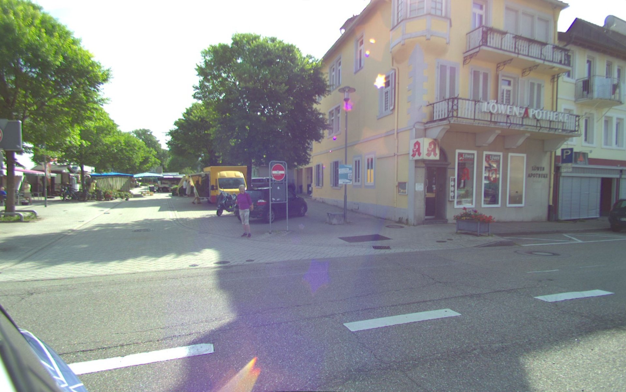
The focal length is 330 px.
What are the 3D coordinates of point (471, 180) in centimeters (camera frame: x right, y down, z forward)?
(742, -62, 1480)

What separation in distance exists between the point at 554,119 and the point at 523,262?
9932 millimetres

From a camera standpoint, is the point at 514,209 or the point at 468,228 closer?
the point at 468,228

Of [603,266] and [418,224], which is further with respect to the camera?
[418,224]

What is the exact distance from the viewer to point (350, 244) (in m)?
10.3

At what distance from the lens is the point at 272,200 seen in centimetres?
1434

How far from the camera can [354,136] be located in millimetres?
18902

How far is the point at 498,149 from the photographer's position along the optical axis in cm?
1509

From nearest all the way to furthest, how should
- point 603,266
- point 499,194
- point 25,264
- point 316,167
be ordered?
point 603,266 → point 25,264 → point 499,194 → point 316,167

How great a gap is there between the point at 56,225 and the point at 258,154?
9706mm

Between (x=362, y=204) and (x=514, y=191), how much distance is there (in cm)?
738

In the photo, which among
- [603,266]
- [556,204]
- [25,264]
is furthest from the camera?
[556,204]

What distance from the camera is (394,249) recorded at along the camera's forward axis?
9.65 m

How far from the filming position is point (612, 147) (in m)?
18.5

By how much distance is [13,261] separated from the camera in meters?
8.10

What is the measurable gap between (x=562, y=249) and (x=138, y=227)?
51.7 ft

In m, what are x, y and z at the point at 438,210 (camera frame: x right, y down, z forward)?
(5.74, 0.67, 14.37)

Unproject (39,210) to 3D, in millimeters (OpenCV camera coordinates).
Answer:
(-17821, 995, 21555)

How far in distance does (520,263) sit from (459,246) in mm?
2406

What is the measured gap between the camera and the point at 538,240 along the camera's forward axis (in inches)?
450

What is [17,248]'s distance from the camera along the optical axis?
31.7 feet

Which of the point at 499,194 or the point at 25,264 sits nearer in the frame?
the point at 25,264

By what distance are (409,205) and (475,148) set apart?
166 inches
